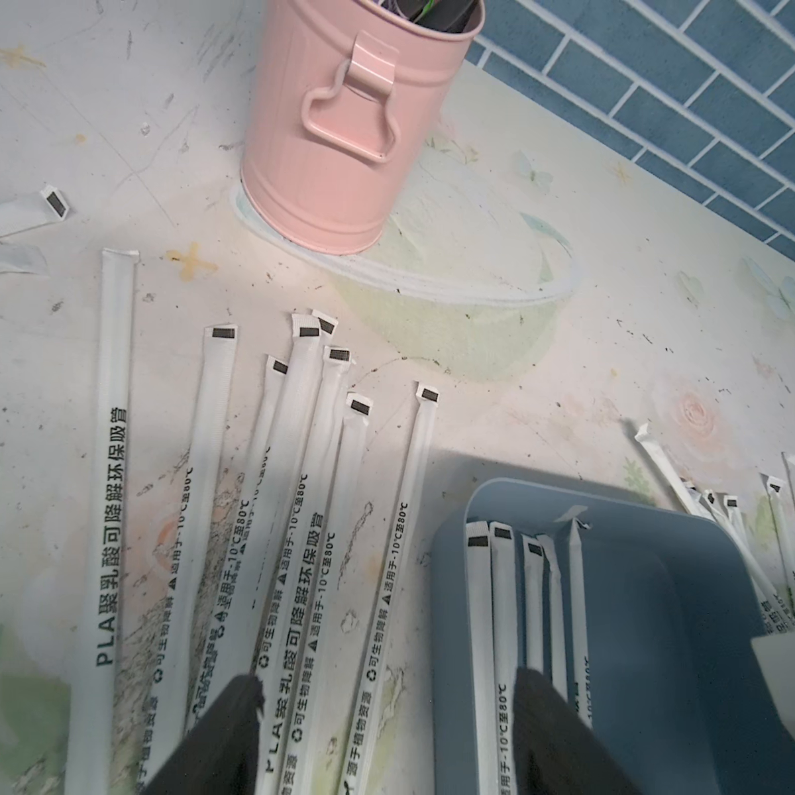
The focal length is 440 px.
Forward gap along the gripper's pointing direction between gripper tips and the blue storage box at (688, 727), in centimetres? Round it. about 8 cm
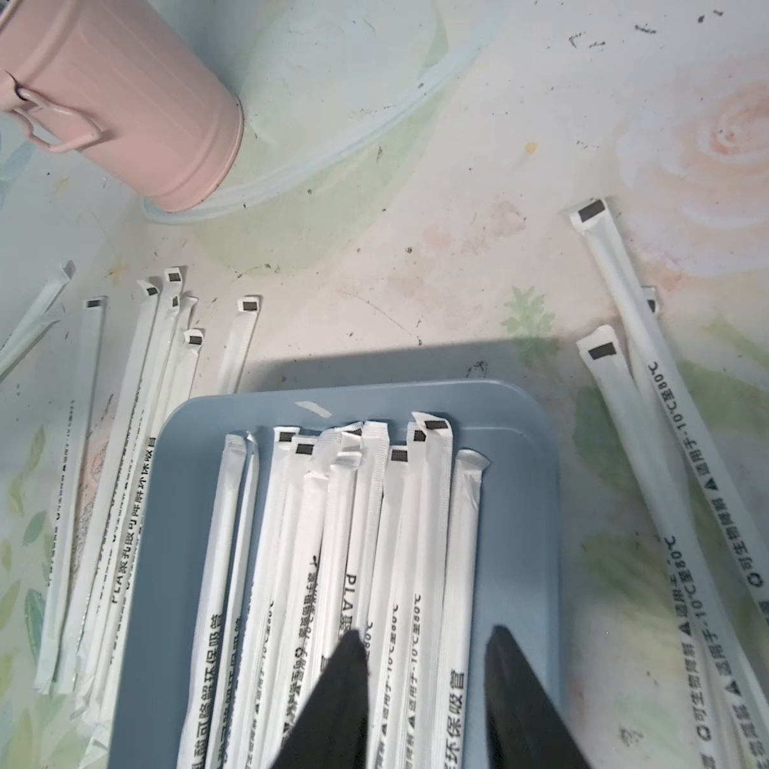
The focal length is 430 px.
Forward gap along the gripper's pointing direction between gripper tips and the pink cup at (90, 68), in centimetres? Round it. about 20 cm
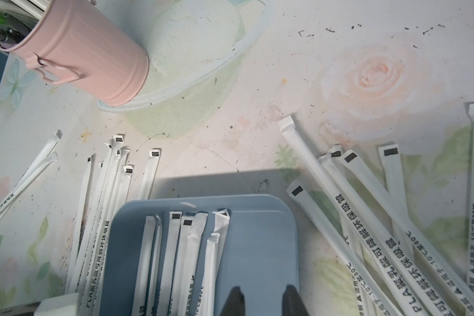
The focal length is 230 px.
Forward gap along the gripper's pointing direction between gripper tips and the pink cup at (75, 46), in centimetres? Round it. about 21 cm
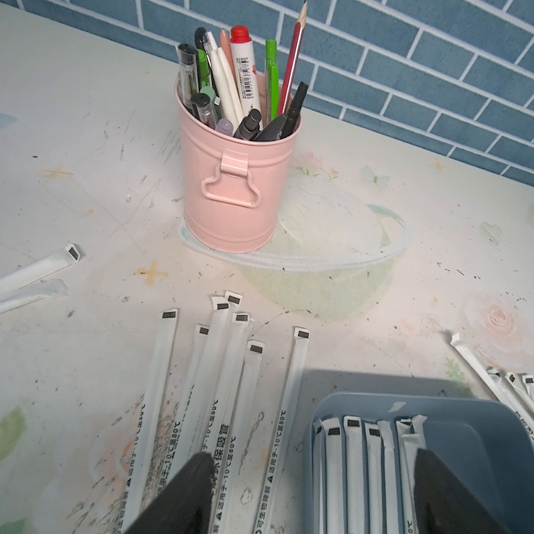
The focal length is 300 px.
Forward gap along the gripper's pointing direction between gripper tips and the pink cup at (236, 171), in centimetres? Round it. about 16 cm
